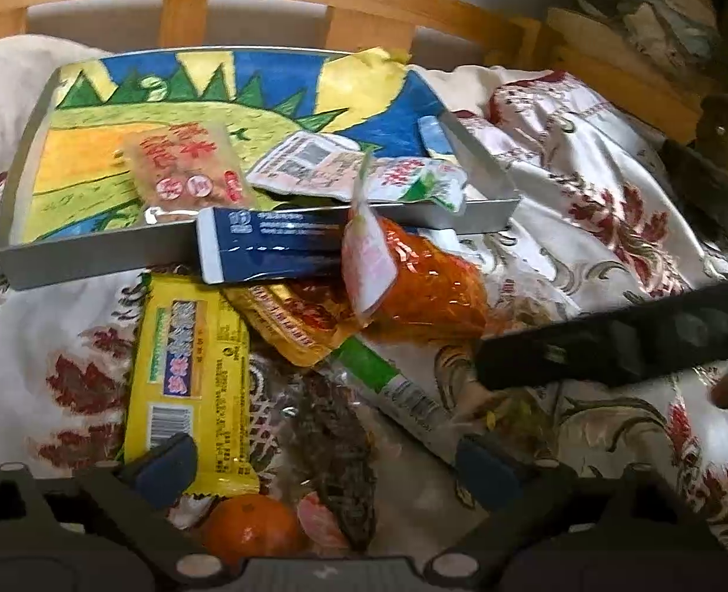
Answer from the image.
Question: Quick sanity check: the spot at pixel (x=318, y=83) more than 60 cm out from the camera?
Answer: No.

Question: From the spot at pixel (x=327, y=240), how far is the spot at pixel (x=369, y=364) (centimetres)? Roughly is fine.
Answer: 7 cm.

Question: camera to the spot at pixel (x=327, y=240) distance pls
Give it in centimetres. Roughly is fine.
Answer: 23 cm.

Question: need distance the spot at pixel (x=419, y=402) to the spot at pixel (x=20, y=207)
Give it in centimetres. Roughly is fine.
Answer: 27 cm.

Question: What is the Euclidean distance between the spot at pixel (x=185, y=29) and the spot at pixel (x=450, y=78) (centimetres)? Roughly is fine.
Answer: 30 cm.

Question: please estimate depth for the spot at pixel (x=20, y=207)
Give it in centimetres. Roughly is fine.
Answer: 21 cm.

